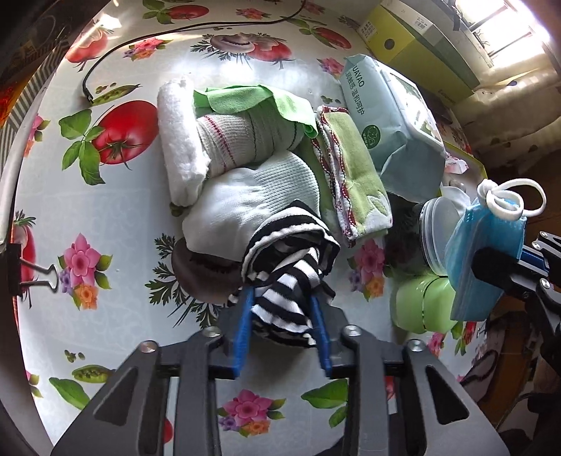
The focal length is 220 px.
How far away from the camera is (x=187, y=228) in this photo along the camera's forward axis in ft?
0.414

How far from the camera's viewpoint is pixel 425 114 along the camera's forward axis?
15.6cm

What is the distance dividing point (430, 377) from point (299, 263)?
83mm

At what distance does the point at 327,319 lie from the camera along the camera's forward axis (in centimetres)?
8.5

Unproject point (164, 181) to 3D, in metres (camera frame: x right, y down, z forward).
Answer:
(-0.084, -0.040, 0.140)

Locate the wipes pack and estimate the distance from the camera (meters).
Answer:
(390, 115), 0.151 meters

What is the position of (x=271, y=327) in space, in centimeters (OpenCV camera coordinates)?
(-0.4, 4.6, 10.1)

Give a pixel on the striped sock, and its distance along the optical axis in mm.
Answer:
(291, 274), 108 mm

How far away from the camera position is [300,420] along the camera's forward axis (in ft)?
0.470

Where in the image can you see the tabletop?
(115, 196)

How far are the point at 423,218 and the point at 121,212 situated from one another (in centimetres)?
23.4

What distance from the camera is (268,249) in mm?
116

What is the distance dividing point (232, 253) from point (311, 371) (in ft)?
0.393

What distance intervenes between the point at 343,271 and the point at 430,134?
0.155 m

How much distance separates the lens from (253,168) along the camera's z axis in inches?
5.27

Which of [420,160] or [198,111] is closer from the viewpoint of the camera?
[198,111]

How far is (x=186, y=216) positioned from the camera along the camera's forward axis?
14.3 cm

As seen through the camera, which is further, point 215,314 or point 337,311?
point 215,314

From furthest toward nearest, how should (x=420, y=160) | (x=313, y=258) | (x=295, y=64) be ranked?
(x=295, y=64)
(x=420, y=160)
(x=313, y=258)

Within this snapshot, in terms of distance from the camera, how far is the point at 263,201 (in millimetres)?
124
